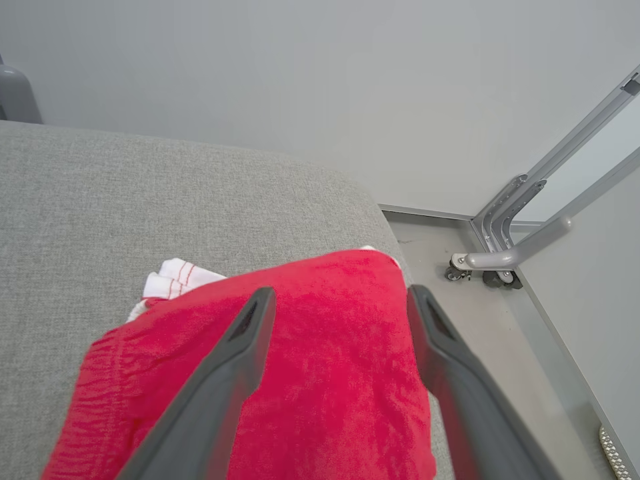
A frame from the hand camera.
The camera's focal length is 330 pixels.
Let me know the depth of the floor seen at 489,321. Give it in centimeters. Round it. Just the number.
77
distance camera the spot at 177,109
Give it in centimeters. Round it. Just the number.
53
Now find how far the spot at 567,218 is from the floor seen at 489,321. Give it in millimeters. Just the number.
285
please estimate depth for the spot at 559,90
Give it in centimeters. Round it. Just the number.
59
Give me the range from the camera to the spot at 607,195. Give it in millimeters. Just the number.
597
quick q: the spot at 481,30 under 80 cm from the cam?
Yep
